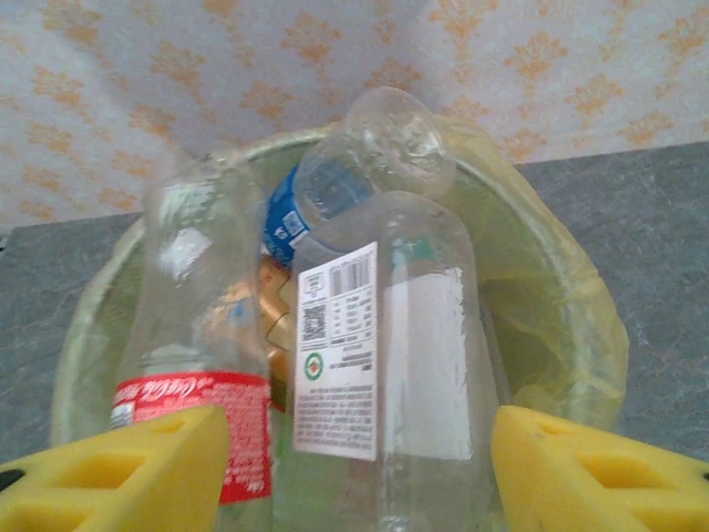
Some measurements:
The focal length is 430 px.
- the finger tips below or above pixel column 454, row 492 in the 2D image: above
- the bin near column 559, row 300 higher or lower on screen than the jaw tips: higher
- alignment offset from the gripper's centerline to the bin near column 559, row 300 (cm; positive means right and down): [+8.8, +2.6]
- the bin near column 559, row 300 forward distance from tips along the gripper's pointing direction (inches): 3.7
